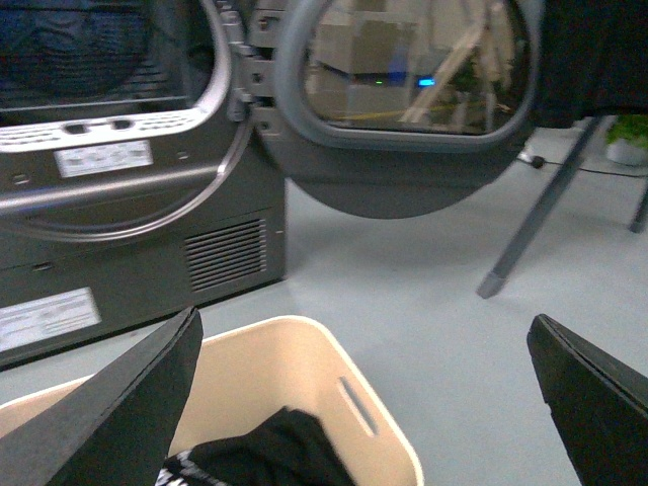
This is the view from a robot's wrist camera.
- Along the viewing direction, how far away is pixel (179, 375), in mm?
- 88 mm
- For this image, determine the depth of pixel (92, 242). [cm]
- 67.4 cm
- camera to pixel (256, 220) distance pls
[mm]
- 823 mm
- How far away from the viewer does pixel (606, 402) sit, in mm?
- 76 mm
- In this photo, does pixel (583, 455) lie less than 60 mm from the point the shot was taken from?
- No
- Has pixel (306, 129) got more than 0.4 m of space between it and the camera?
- Yes
